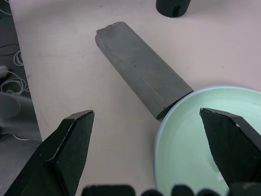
how much farther pixel [70, 35] is than pixel [249, 107] = 5.9 centimetres.
pixel [32, 94] observed depth = 18.4 centimetres.
farthest of pixel [69, 159] and pixel [248, 108] = Pixel [248, 108].
the grey case @ [140, 73]/pixel [156, 17] farther from lens = Pixel [156, 17].
Distance (pixel [248, 108], the grey case @ [140, 73]) = 12.4 centimetres.
depth of pixel [113, 78] = 20.3 centimetres.
